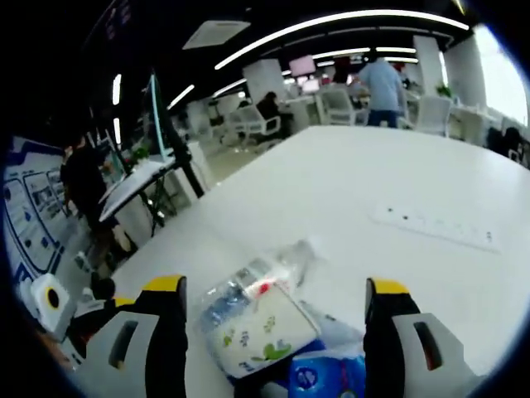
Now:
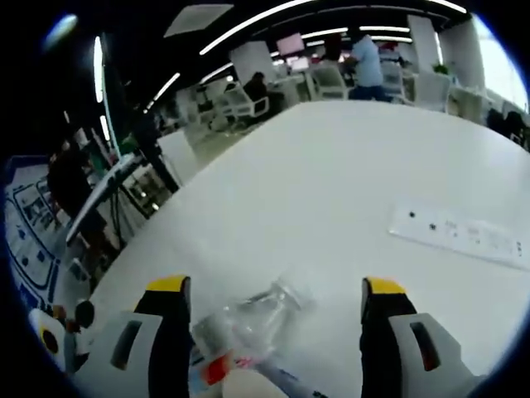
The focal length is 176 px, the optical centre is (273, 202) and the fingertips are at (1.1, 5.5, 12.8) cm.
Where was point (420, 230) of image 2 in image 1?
[402, 223]
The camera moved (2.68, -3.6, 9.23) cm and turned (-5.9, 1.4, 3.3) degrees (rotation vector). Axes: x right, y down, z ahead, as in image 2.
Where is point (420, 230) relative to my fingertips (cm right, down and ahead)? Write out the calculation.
Same point in image 1: (402, 223)
Lens distortion: too large to triangulate
Depth by eye ≈ 15.1 cm
Right of the camera ≈ 17.2 cm
Down from the camera ≈ 3.3 cm
Offset = (right, down, depth) - fingertips = (17.2, 3.3, 15.1) - (1.1, 5.5, 12.8) = (16.1, -2.2, 2.3) cm
Would closing now pinch that exact spot? no
